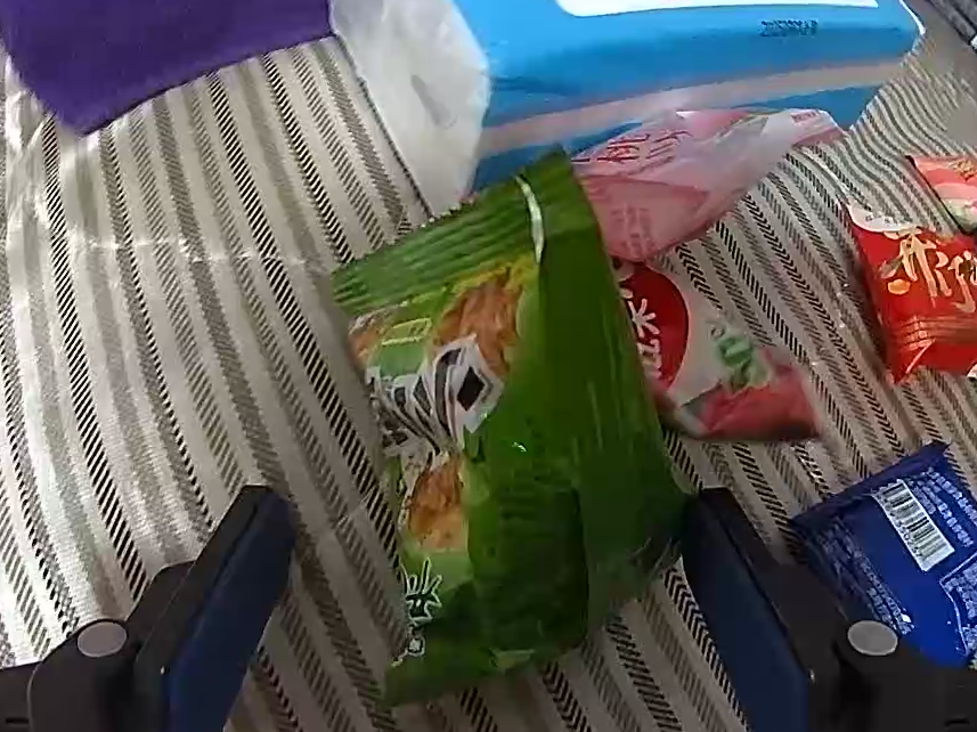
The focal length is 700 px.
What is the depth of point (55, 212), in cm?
14.6
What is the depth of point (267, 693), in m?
0.109
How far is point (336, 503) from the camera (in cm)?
12.9
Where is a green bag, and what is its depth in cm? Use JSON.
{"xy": [511, 428], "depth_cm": 9.5}
